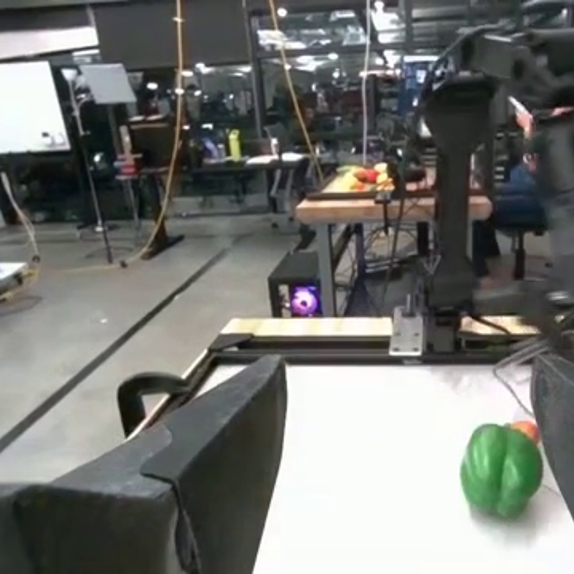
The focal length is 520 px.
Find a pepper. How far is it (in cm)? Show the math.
Position in the image: (504, 467)
Edge pixels: (488, 512), (515, 429)
Apparent size = sqrt((515 - 488)^2 + (512 - 429)^2) = 87 px
Physical size: about 8.5 cm
Distance = focal length * physical size / apparent size = 520 * 8.5 / 87 = 50.8 cm
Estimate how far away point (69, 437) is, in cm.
198.3
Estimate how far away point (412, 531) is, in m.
0.498
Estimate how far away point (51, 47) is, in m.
4.386
